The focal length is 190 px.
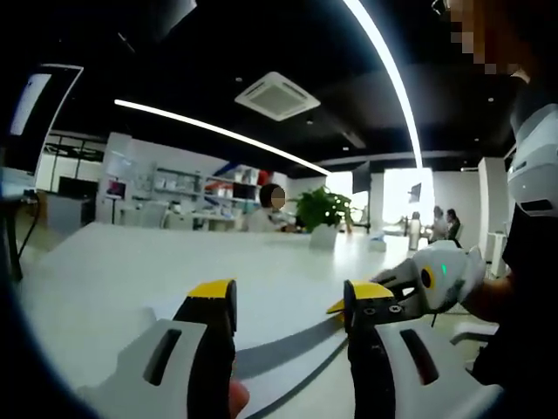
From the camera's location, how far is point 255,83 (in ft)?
6.489

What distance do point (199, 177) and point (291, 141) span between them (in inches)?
114.25

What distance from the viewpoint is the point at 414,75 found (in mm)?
1621

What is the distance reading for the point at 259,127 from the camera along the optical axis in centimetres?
384.8

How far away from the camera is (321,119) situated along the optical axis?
130.28 inches

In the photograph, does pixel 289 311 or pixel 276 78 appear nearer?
pixel 289 311

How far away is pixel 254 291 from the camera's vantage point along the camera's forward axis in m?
0.318

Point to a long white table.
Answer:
[105, 262]

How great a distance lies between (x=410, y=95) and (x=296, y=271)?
3163 mm

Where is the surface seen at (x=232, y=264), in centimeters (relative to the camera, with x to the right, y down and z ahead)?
(-16.3, 17.7, 50.3)

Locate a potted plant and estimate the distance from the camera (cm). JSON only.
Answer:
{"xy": [323, 211], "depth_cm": 92.5}

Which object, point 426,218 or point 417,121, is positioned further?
point 426,218

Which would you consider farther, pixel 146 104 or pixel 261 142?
pixel 261 142

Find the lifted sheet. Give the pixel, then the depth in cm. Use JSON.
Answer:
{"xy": [270, 310], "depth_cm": 24.7}

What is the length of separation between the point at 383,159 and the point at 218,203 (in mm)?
5155

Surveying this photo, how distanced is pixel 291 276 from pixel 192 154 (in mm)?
5513

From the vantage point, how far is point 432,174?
4.388 metres

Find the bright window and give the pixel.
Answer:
(401, 190)

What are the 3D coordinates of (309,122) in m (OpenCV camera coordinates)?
(0.410, -1.529, 3.215)

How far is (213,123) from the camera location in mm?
3544

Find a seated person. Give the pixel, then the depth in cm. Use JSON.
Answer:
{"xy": [272, 209], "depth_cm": 182.3}

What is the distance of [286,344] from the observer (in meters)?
0.162
